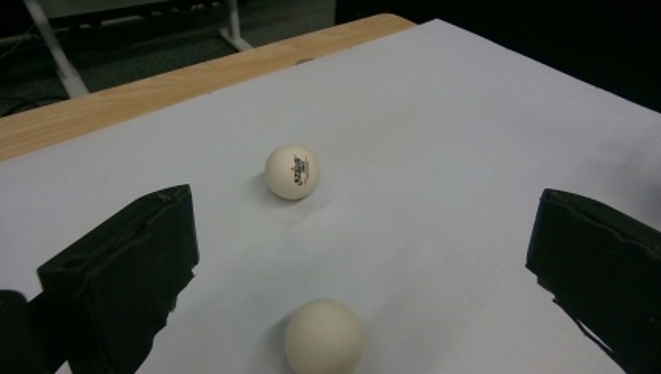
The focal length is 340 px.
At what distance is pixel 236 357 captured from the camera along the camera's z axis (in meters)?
0.180

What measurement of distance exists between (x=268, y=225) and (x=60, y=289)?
0.619ft

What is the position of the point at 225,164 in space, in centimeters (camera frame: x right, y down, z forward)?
(-8.7, -1.9, 27.8)

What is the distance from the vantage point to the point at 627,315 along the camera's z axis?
6.1 cm

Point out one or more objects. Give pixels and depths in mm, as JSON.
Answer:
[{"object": "wooden strip", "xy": [155, 86], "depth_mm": 382}, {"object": "plain white ball", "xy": [323, 337], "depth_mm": 156}]

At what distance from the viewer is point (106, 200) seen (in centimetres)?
24.3

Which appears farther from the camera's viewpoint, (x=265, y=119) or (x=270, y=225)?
(x=265, y=119)

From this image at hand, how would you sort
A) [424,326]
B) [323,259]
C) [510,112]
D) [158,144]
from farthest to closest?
[510,112] > [158,144] > [323,259] > [424,326]

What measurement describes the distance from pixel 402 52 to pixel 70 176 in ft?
1.295

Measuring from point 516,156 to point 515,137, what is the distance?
0.102 feet

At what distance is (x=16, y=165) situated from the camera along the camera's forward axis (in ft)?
0.844

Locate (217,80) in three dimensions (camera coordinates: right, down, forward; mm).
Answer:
(-135, -128, 402)

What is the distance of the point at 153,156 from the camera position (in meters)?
0.277

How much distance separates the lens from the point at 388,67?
42.0 centimetres

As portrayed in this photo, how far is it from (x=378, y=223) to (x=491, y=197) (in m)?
0.105

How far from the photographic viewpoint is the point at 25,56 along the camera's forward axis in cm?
149.6

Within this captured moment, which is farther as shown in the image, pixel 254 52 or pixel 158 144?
pixel 254 52

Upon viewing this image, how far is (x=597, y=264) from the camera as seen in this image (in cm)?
6.6
